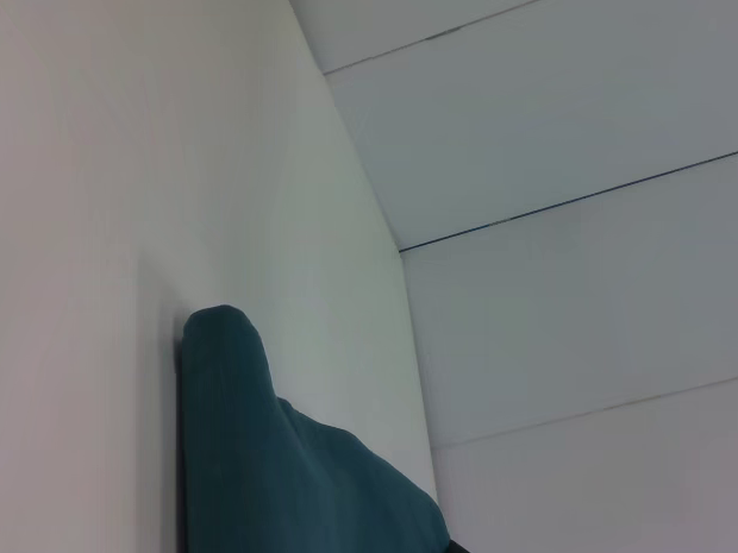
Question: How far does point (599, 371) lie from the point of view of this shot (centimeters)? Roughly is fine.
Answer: 96 centimeters

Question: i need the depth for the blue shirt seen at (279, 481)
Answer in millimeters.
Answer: 314 millimeters

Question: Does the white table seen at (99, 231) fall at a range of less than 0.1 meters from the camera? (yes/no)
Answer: no

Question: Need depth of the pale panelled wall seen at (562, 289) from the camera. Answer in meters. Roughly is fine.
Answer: 1.06 meters

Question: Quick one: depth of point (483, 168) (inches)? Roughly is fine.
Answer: 43 inches

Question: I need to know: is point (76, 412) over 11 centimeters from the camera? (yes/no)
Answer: yes

